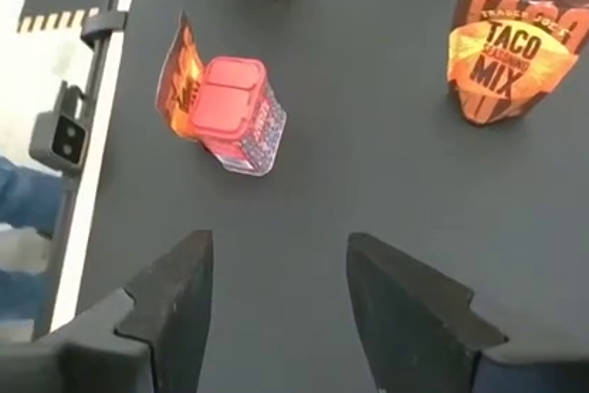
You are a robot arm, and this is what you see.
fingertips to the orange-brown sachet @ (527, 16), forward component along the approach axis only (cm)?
Roughly 19.7 centimeters.
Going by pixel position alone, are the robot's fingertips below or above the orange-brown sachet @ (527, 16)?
The robot's fingertips appear below the orange-brown sachet @ (527, 16) in the image.
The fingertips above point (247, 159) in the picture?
No.
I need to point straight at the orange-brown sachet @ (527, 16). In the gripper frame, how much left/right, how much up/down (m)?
In the gripper's frame, pointing the fingers straight at the orange-brown sachet @ (527, 16) calls for a shift of 0.163 meters right and 0.045 meters up.
